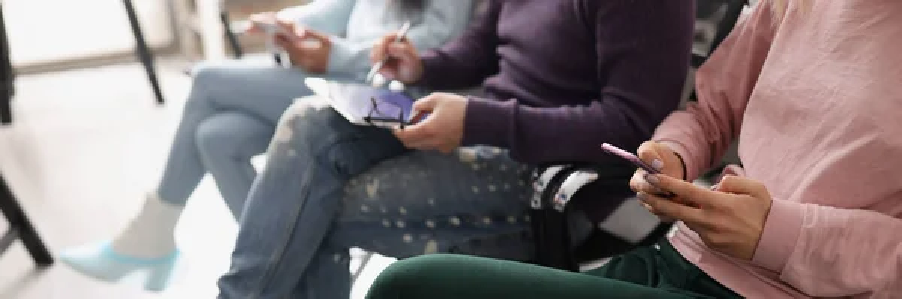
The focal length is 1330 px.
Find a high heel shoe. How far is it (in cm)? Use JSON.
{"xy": [121, 265], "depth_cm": 253.4}
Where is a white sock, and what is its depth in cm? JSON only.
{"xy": [151, 230], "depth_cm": 253.1}
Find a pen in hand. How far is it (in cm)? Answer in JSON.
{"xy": [387, 57], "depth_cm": 244.4}
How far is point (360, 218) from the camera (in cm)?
216.6
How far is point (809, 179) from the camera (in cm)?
183.3
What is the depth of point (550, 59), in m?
2.19
